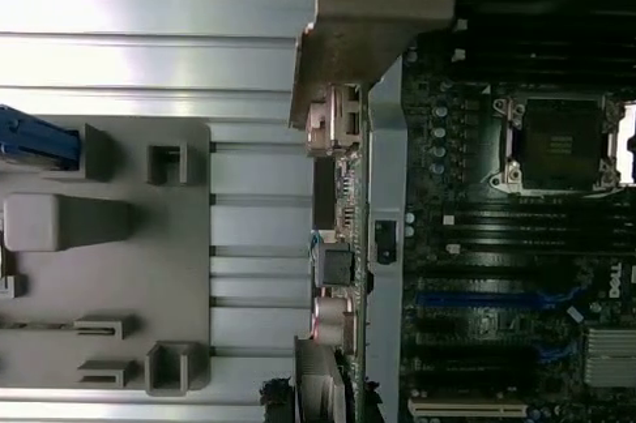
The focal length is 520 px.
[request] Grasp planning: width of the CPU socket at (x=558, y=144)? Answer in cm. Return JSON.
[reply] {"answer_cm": 8.6}
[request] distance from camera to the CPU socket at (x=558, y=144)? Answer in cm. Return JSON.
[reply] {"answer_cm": 37.5}
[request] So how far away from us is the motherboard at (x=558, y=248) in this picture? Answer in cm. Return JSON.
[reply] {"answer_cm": 38.1}
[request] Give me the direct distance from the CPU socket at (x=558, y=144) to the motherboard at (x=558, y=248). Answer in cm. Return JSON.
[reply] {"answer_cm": 7.7}
